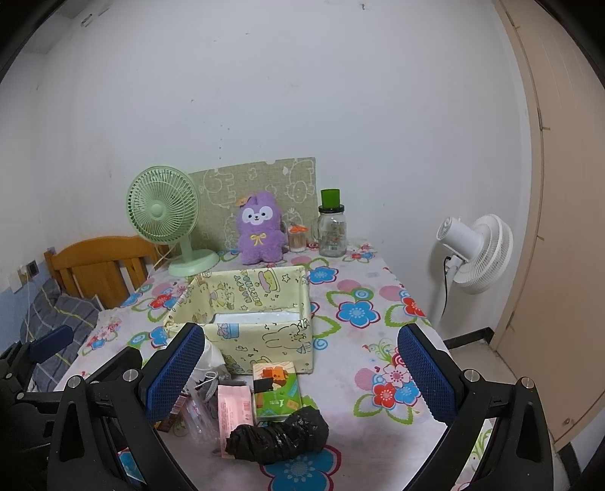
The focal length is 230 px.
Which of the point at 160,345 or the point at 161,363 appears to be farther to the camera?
the point at 160,345

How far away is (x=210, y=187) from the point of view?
701 mm

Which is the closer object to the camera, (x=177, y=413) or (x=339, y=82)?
(x=177, y=413)

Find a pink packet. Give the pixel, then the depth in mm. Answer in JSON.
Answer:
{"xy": [235, 412], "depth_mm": 214}

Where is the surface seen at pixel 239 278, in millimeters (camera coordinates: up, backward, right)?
(-34, -395, -105)

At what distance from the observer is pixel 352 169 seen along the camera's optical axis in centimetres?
69.4

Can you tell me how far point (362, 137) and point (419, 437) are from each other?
75.9 centimetres

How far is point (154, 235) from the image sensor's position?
52.7 cm

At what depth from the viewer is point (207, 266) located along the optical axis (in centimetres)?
65.4

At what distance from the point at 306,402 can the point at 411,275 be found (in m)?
0.745

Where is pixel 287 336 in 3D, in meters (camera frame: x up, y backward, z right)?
(-0.091, -0.262, -0.015)

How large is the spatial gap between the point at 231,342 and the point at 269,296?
14.8cm

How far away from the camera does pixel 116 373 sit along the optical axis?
0.294ft

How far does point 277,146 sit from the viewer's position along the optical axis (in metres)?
0.661

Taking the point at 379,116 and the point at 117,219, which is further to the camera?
the point at 117,219

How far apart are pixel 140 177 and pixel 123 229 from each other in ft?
1.370

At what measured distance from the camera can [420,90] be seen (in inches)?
22.64

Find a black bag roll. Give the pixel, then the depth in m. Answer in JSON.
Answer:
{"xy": [278, 434], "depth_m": 0.187}

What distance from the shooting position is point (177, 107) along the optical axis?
579 mm
